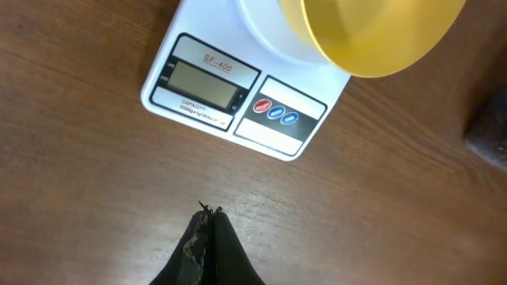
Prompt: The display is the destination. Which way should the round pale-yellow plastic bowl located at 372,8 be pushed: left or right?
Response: Left

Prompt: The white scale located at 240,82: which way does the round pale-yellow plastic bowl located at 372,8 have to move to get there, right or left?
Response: Left

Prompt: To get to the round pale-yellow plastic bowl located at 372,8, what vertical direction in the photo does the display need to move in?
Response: Up

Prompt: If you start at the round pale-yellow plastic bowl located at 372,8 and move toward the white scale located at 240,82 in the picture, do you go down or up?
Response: Down

